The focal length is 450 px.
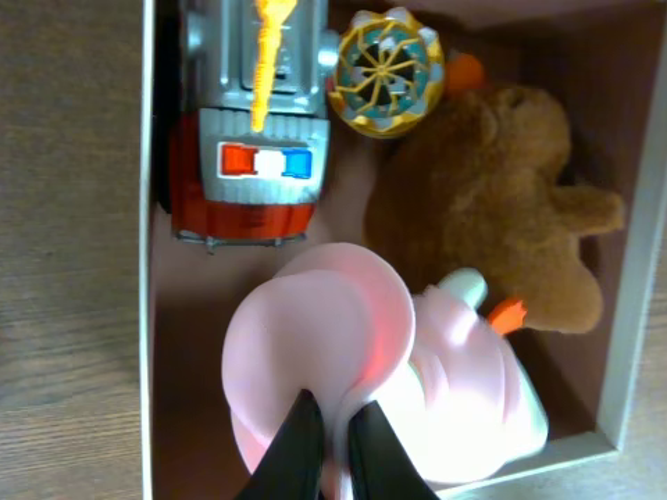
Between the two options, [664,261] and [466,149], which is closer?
[466,149]

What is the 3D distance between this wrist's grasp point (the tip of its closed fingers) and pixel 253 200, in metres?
0.076

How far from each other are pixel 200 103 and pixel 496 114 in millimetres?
116

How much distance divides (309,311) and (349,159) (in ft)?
0.458

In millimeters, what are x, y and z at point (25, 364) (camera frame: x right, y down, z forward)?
(-130, 49, 191)

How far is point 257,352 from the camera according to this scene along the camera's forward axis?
0.099 meters

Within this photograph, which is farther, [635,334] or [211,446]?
[211,446]

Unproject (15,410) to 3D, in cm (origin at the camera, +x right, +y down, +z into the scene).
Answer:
(-13.5, 6.8, 19.3)

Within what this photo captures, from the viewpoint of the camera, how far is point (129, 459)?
21.2cm

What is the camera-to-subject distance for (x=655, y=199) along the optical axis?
18.4 cm

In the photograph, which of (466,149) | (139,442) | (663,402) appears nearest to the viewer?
(466,149)

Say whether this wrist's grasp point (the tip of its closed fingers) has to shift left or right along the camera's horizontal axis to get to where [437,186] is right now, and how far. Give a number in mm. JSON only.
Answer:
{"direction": "right", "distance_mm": 42}

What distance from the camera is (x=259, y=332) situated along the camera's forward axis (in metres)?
0.101

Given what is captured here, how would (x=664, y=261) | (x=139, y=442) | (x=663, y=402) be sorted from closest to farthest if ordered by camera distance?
(x=139, y=442) → (x=664, y=261) → (x=663, y=402)

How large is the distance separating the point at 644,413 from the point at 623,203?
233mm

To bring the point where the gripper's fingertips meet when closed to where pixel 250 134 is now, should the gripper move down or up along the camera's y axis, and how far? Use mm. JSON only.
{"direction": "up", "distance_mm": 70}

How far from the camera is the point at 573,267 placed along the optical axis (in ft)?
0.573

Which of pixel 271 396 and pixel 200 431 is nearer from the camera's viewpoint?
pixel 271 396

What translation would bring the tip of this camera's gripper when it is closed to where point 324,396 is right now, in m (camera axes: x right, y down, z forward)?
(-0.002, -0.005, -0.006)

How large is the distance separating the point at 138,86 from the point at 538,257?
0.178m

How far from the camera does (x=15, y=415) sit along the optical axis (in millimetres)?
193

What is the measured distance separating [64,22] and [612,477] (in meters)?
0.442

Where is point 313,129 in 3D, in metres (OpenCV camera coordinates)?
(-0.007, -0.040, 0.150)

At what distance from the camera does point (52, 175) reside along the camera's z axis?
0.606 feet

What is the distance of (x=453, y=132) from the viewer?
0.188 metres

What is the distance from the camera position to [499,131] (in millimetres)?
180

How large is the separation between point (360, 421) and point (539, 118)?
0.519 feet
